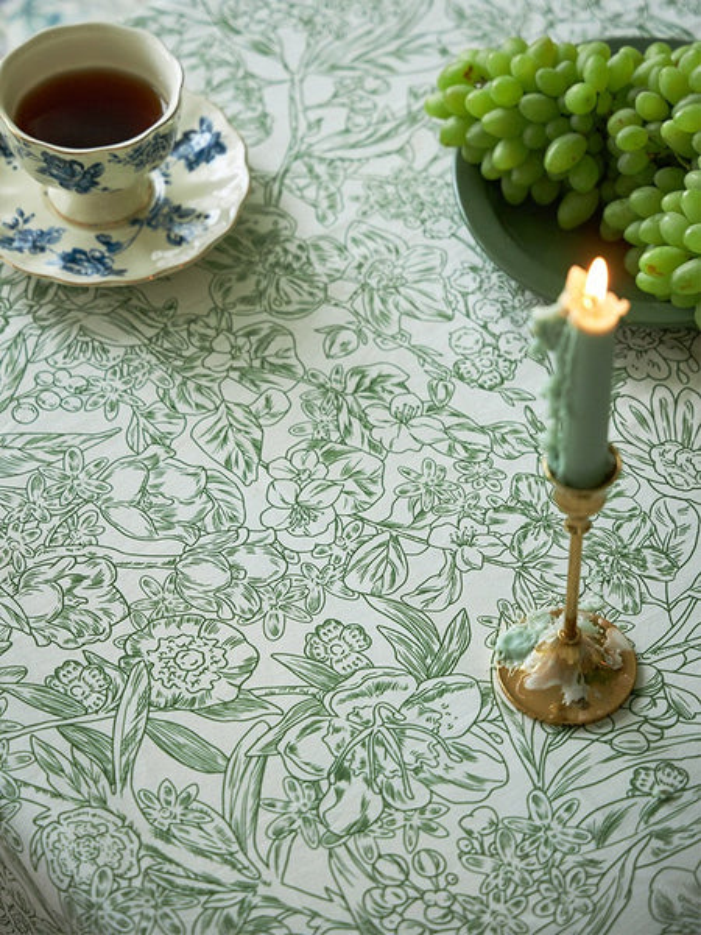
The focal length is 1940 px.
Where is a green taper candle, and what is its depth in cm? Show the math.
Pixel: (580, 376)
Opposite edges: (578, 488), (597, 257)
Size in the image = √((597 − 578)² + (488 − 257)²) = 232 px
True size ≈ 8.6 cm
Distance from the camera = focal length × true size / size in the image = 1940 × 8.6 / 232 = 71.9 cm
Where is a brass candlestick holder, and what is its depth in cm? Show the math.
Pixel: (569, 639)
Opposite edges: (563, 723), (612, 449)
Size in the image = √((612 − 563)² + (723 − 449)²) = 278 px
True size ≈ 12.0 cm
Distance from the camera = focal length × true size / size in the image = 1940 × 12.0 / 278 = 83.7 cm
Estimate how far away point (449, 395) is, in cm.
94.2
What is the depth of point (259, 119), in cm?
107.1
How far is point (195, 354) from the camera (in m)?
0.967
